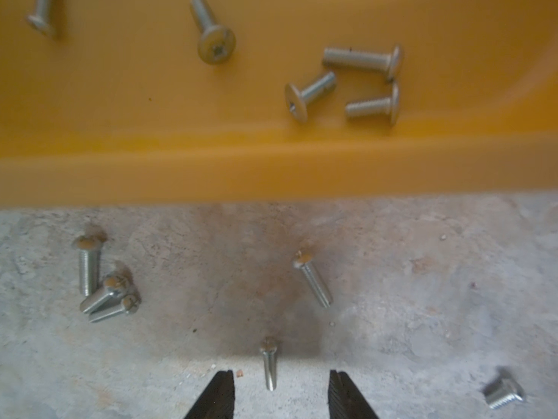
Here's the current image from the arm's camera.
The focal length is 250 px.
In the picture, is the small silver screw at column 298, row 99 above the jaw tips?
Yes.
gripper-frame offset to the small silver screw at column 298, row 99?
4 millimetres to the right, 87 millimetres up, 25 millimetres forward.
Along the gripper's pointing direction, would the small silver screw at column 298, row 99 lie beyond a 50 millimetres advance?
No.
